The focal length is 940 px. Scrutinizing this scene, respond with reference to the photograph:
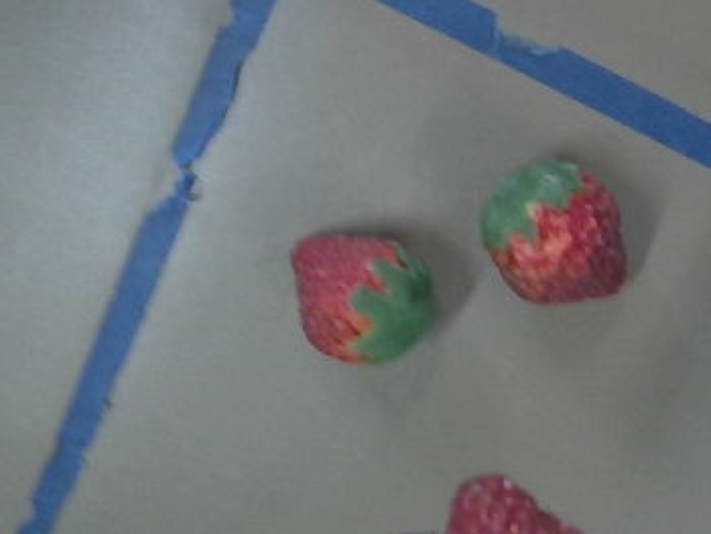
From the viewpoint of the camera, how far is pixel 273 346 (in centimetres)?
25.2

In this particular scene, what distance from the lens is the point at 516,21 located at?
220mm

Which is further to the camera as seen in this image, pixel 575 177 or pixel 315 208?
pixel 315 208

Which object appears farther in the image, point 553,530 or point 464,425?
point 464,425

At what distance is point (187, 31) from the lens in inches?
9.19

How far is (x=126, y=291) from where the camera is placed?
0.834 ft

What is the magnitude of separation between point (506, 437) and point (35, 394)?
0.13 m

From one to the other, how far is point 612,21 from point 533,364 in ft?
0.29

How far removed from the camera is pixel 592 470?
0.25 meters

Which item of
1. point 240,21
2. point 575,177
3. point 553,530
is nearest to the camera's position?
point 553,530

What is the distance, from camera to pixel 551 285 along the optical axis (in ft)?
0.68

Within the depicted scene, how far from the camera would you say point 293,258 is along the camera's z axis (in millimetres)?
233

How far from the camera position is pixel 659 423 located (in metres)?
0.24

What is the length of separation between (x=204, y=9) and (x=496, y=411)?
0.12 meters

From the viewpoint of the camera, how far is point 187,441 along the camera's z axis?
263mm

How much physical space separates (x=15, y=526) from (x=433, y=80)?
17.3cm

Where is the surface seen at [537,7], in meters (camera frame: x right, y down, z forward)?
(0.043, -0.061, 0.218)

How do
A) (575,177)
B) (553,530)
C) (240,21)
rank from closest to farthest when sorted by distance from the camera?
(553,530)
(575,177)
(240,21)

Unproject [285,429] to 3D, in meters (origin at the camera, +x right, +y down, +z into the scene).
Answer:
(-0.019, 0.044, 0.257)

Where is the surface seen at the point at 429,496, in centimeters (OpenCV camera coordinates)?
(2.0, 6.2, 25.6)

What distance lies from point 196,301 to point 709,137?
0.14 meters

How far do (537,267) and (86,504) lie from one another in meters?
0.15

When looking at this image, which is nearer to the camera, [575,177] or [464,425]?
[575,177]
